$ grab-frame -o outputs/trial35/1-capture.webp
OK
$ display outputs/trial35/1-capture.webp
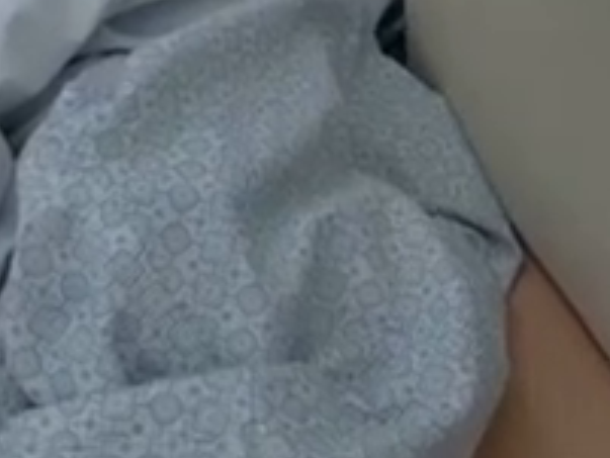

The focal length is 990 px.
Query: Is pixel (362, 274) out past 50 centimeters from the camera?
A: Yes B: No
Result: B: No
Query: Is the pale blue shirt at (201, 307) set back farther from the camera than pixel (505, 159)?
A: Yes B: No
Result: B: No
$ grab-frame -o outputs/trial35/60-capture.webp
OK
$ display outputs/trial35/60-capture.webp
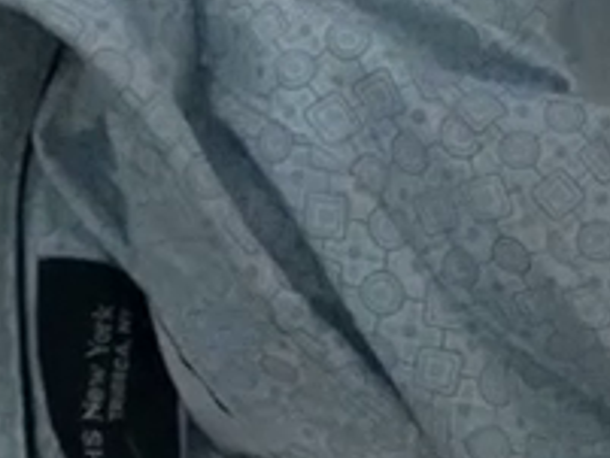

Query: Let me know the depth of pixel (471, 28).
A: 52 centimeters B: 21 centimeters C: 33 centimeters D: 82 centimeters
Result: B: 21 centimeters
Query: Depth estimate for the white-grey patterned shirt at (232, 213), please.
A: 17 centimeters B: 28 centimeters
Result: A: 17 centimeters
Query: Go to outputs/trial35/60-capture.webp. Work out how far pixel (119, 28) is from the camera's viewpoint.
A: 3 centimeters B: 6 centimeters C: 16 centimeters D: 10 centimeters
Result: C: 16 centimeters
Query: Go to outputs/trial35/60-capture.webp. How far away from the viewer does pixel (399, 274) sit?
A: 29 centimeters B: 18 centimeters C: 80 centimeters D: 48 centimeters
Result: B: 18 centimeters
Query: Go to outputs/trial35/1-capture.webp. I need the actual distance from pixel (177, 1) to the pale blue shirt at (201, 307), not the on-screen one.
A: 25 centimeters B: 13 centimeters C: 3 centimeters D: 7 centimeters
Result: B: 13 centimeters
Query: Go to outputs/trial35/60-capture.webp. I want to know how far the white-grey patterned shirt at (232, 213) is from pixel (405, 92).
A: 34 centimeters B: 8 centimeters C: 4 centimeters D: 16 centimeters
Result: C: 4 centimeters
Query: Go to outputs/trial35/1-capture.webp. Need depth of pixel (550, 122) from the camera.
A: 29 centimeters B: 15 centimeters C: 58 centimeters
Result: A: 29 centimeters
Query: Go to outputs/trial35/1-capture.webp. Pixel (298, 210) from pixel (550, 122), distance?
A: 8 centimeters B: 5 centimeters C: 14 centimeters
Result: A: 8 centimeters
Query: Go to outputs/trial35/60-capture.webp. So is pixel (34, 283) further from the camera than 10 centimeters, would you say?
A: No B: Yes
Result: B: Yes
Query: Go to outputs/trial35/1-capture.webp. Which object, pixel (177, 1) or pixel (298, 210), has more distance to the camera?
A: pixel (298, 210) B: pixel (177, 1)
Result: B: pixel (177, 1)
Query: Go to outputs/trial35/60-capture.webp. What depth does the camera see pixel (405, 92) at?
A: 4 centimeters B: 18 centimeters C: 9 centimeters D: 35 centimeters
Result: B: 18 centimeters
